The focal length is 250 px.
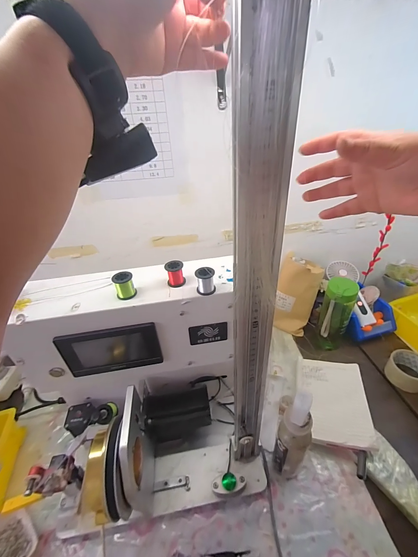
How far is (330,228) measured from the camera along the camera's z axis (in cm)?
72.2

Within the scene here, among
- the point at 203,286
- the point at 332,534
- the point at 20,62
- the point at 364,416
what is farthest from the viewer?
the point at 364,416

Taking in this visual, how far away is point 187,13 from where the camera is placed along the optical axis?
0.23 m

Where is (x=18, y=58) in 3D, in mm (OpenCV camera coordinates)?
(-111, -129, 151)

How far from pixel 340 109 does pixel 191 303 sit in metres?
0.54

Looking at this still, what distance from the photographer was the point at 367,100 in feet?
1.77

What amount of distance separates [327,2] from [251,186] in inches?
19.95

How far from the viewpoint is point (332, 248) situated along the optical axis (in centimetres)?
75.5

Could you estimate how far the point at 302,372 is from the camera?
603 mm

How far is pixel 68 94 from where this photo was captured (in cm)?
17.2

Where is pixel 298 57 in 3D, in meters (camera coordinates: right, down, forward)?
(0.052, -0.128, 0.145)

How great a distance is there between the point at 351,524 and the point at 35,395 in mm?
690

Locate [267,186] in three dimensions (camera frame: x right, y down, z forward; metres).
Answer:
(0.042, -0.066, 0.179)

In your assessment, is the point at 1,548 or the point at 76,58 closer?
the point at 76,58

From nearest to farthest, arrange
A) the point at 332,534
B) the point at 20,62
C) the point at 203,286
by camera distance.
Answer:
the point at 20,62 → the point at 203,286 → the point at 332,534

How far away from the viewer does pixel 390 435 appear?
0.54 m

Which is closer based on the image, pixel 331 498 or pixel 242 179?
pixel 242 179

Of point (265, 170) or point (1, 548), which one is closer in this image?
point (265, 170)

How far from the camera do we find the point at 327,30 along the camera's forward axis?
0.45 metres

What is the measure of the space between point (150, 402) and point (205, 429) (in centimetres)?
14.3

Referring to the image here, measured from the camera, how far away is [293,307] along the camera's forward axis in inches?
27.65

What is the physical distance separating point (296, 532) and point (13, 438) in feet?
1.70

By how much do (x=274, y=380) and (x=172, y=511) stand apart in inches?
12.14
